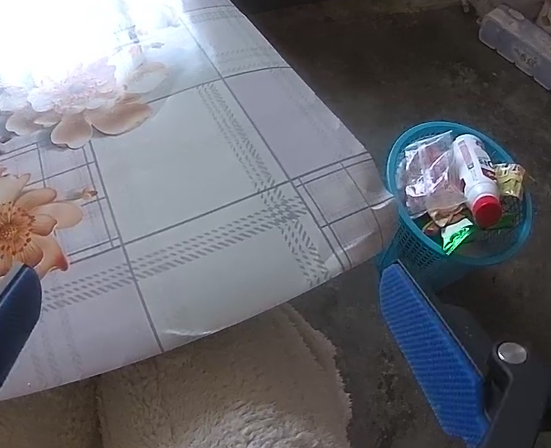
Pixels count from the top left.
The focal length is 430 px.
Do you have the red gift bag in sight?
No.

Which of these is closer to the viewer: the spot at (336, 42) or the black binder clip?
Not in view.

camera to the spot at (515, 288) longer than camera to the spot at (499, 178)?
Yes.

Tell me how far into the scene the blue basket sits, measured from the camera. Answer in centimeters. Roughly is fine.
Around 60 centimetres.

